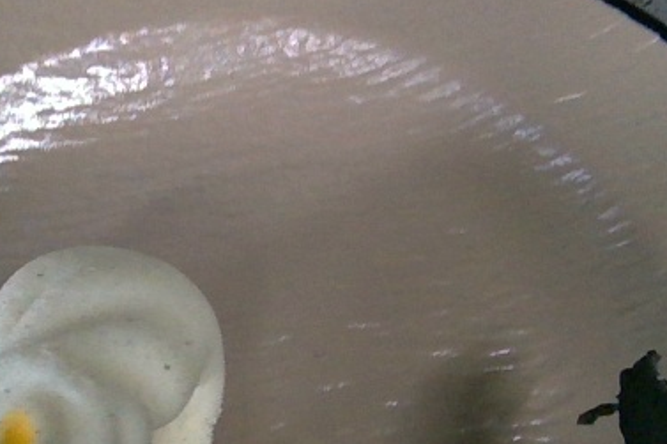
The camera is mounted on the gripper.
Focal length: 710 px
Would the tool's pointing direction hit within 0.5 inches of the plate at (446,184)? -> nope
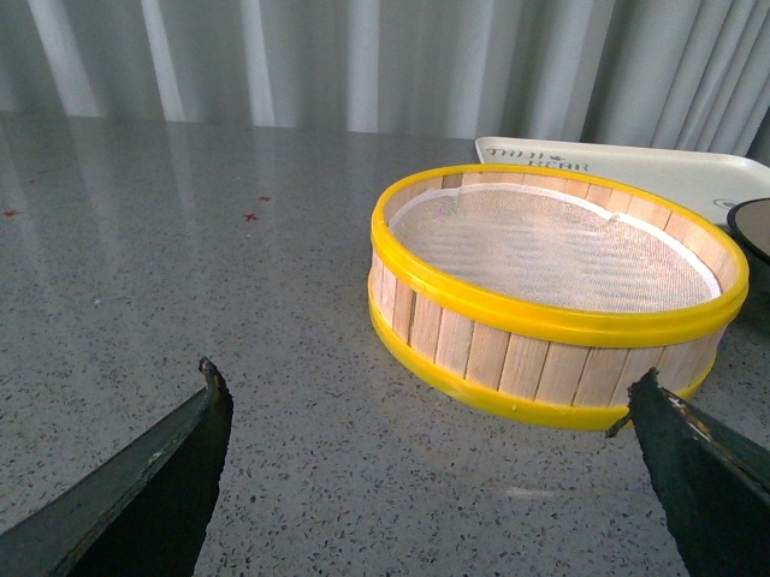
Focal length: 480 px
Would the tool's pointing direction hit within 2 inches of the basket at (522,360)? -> nope
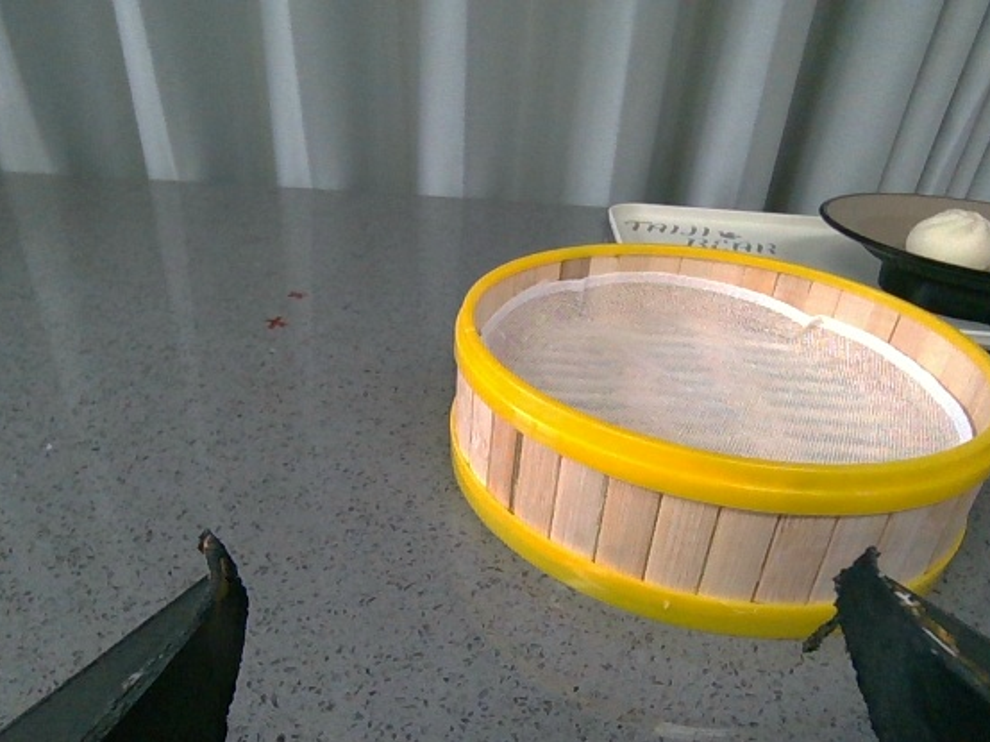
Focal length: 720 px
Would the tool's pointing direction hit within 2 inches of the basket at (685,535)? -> nope
